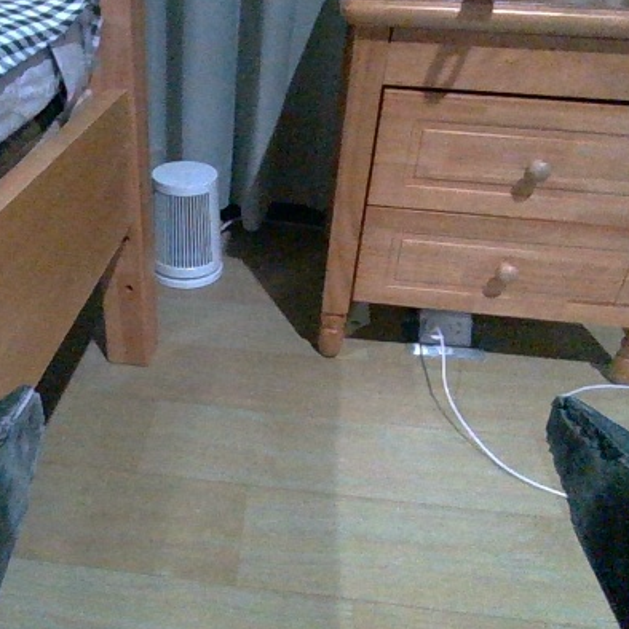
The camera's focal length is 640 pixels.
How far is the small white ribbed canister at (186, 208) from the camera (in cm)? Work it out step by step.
Physical size ~ 20.3 cm
Endpoints: (185, 161), (189, 287)
Size in pixels = sqrt((189 - 185)**2 + (287 - 161)**2) = 126 px
Depth = focal length * physical size / size in pixels = 640 * 20.3 / 126 = 103.1 cm
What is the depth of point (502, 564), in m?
0.661
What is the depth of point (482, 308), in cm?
84.3
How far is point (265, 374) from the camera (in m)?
0.912
